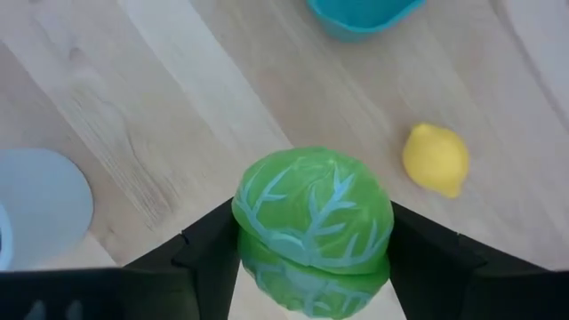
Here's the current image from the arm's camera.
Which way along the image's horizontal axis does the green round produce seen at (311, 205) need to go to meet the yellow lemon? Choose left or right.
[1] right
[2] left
1
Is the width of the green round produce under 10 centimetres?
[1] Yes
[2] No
1
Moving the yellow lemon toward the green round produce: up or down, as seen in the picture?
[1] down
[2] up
1
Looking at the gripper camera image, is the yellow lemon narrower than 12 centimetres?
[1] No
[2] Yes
2
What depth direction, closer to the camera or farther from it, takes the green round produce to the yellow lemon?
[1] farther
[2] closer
1
